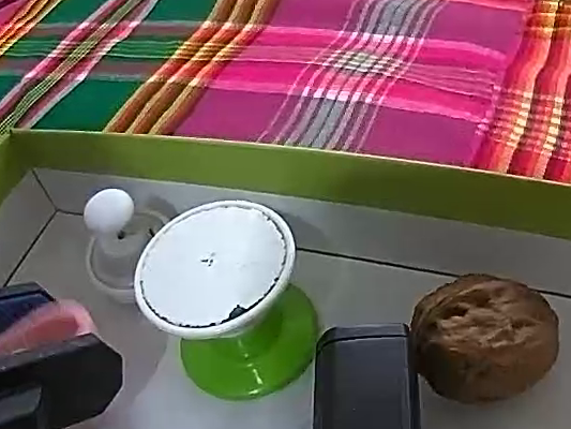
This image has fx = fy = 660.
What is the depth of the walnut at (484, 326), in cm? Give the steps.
Physical span ≈ 2.5 cm
Edges: (484, 275), (484, 404)
Apparent span = 404 - 275 = 129 px
Depth = focal length × physical span / apparent span = 660 × 2.5 / 129 = 12.8 cm
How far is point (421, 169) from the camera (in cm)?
13.4
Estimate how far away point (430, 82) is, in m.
0.205
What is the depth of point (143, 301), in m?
0.127
